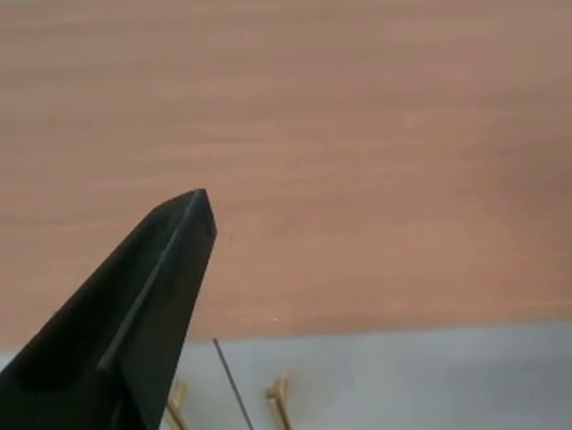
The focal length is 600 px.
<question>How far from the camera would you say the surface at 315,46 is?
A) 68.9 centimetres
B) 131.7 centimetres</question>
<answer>A) 68.9 centimetres</answer>
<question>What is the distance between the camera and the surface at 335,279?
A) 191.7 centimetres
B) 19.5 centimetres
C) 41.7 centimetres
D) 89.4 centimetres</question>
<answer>C) 41.7 centimetres</answer>
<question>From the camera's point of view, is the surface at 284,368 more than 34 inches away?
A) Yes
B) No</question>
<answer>B) No</answer>
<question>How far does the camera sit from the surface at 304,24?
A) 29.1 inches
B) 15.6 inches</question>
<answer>A) 29.1 inches</answer>
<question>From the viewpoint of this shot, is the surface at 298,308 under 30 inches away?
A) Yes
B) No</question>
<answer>A) Yes</answer>
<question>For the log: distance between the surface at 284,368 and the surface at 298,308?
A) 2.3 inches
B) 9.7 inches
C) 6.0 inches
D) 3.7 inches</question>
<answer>A) 2.3 inches</answer>
